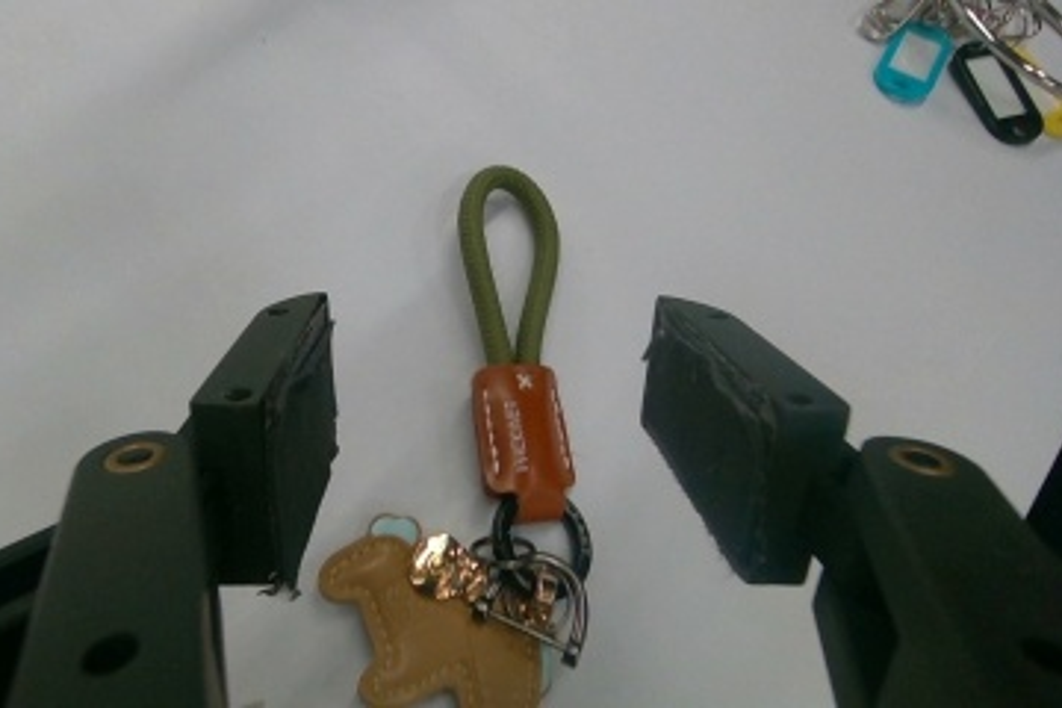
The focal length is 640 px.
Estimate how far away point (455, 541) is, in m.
0.154
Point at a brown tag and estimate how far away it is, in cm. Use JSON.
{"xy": [517, 420], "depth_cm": 16.0}
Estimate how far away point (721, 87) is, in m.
0.234
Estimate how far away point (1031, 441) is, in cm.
19.7
